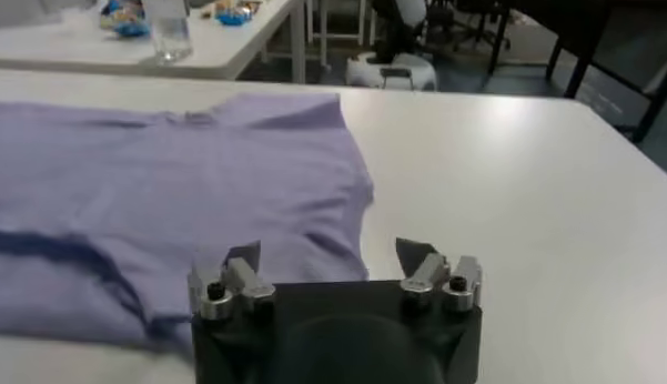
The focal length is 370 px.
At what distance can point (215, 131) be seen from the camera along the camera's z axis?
464 mm

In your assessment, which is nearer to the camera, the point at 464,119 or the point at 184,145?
the point at 184,145

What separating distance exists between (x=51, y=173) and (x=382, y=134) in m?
0.370

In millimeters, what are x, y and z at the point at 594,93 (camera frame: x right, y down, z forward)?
(1898, -713, 2631)

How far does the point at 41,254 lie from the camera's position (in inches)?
11.65

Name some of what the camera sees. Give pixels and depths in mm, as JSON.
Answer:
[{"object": "shirt", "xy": [169, 184], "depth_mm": 373}]

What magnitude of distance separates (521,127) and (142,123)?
0.502 metres

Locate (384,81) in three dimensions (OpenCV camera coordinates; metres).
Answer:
(0.292, -0.630, 2.099)

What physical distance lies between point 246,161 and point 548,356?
0.326 metres

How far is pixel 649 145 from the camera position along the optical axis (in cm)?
210.0

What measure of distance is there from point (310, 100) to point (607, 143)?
1.308ft

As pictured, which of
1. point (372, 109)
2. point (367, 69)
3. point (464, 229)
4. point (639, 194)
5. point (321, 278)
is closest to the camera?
point (321, 278)

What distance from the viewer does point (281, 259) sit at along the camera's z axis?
0.968 feet

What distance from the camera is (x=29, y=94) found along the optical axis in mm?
545

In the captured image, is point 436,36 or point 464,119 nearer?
point 464,119

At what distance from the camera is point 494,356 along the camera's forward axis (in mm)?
235

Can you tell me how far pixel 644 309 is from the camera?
0.266 m

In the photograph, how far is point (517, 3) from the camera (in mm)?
2380
